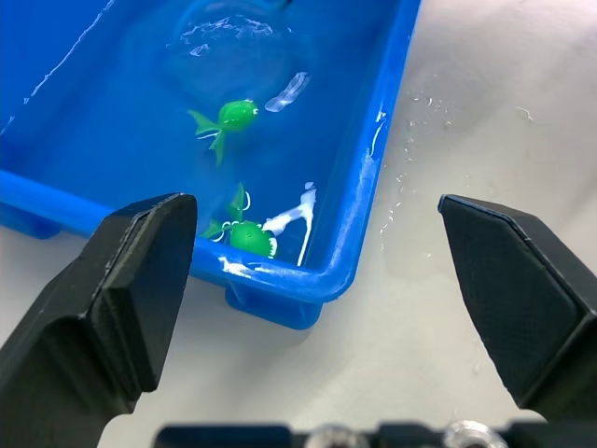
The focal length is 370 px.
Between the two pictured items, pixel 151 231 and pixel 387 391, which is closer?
pixel 151 231

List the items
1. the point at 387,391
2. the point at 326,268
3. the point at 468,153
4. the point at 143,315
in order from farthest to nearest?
the point at 468,153 → the point at 387,391 → the point at 326,268 → the point at 143,315

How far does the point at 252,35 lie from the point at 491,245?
0.726ft

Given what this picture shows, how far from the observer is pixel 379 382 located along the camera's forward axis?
0.18 meters

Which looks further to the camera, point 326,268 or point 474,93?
point 474,93

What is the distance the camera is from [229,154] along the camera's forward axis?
0.20 meters

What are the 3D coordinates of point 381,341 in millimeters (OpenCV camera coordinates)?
(43, 61, 189)

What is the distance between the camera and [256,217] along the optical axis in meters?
0.19

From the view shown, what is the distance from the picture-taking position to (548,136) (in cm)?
26.6

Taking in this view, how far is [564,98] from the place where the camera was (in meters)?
0.29

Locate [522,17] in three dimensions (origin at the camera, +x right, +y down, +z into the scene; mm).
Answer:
(206, -189, 332)

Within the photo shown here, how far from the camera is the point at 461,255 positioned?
0.292 feet

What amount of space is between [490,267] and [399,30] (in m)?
0.14

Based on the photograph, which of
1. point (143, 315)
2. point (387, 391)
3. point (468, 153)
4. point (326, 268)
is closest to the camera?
point (143, 315)

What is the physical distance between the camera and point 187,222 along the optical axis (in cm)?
9.1

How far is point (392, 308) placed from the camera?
0.643 ft

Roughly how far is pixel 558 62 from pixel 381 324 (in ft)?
0.93

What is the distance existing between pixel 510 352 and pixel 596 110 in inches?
12.00

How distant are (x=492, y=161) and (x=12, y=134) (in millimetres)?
291

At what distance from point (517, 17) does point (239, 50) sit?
0.27m

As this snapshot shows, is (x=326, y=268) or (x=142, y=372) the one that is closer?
(x=142, y=372)

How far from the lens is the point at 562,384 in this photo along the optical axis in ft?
0.20

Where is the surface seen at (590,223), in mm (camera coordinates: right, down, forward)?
(188, 1, 233)
